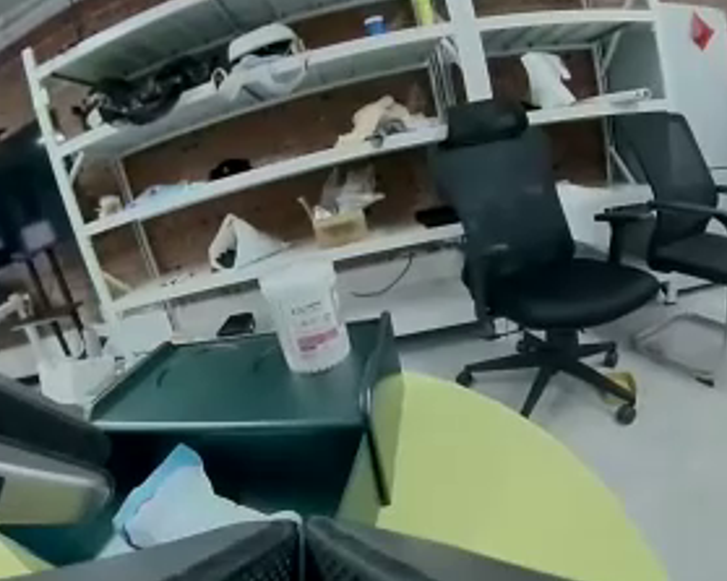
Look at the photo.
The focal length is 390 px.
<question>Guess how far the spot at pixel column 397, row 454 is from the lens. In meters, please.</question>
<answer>0.313 meters</answer>
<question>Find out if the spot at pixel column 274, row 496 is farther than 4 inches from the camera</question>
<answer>yes</answer>
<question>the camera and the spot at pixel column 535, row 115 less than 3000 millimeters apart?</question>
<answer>yes</answer>
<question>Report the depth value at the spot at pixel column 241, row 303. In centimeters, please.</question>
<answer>257.3 centimeters</answer>
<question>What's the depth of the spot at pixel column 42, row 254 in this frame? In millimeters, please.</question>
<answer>2215 millimeters</answer>
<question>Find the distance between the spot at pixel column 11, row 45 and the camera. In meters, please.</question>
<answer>1.935 meters</answer>
